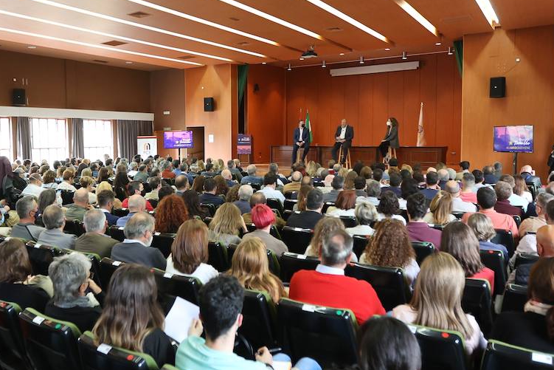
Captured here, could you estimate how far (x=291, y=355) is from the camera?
301cm

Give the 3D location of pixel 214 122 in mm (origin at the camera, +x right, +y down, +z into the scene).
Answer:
(-2483, -2432, 19354)

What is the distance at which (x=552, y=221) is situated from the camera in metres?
4.22

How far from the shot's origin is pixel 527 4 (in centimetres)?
1120

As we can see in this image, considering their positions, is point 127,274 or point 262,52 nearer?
point 127,274

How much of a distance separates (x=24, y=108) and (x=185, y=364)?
17.3 m

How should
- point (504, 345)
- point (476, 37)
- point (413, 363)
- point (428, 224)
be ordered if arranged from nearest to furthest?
point (413, 363), point (504, 345), point (428, 224), point (476, 37)

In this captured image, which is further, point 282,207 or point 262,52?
point 262,52

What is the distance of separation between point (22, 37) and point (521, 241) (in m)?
13.8

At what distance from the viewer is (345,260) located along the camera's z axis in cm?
316

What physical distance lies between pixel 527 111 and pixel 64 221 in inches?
493

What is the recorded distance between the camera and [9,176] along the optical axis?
8.70 m

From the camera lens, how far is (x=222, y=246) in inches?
173

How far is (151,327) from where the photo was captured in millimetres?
2361

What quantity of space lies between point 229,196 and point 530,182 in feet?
19.9

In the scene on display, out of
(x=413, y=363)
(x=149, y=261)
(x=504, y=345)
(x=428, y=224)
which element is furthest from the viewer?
(x=428, y=224)

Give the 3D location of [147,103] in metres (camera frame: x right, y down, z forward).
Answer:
(-5.80, -3.63, 21.83)

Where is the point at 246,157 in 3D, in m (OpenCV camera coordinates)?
(-1.23, -1.06, 19.47)

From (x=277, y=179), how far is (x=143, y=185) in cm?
251

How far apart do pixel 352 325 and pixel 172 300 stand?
1.28 m

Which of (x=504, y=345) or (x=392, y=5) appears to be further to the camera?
(x=392, y=5)

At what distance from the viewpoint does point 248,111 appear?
19713 millimetres

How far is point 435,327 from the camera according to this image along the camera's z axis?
252 centimetres
